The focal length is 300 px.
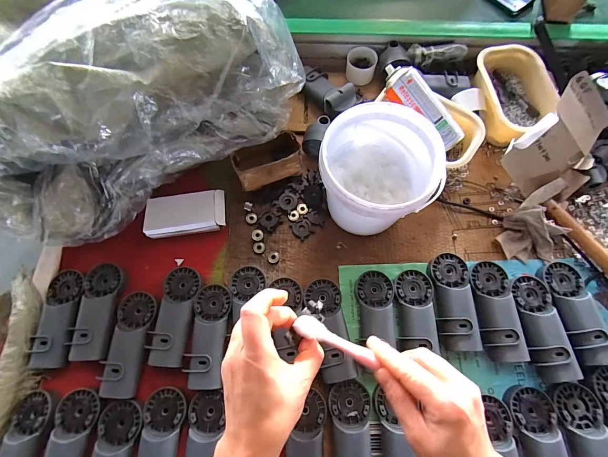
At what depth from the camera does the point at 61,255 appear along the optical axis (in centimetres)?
57.3

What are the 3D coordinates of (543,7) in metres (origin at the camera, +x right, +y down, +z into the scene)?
(0.505, -0.467, 0.636)

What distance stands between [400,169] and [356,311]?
267 millimetres

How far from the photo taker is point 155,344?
0.490 m

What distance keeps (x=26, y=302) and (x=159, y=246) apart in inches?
9.04

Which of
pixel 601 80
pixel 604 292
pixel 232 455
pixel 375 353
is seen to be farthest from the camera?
pixel 601 80

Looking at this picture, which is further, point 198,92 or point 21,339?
point 21,339

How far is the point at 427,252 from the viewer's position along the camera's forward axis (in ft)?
1.857

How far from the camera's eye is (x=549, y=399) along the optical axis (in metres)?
0.464

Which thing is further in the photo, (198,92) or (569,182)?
(569,182)

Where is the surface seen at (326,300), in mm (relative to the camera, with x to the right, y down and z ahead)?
(39, 124, 522)

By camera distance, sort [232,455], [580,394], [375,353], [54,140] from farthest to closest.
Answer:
[580,394], [54,140], [375,353], [232,455]

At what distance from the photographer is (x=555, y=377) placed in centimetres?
46.9

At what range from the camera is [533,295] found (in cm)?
51.2

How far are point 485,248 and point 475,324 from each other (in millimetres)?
154

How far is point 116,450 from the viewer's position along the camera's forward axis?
1.478 feet

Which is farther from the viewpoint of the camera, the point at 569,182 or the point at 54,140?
the point at 569,182

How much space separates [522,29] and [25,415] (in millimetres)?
1147

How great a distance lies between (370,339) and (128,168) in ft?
1.572

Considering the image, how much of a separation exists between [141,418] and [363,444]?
0.338 meters

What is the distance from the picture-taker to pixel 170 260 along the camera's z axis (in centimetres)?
57.6

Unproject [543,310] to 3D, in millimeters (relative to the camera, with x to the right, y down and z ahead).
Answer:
(397, 137, 501)

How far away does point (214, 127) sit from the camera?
21.43 inches
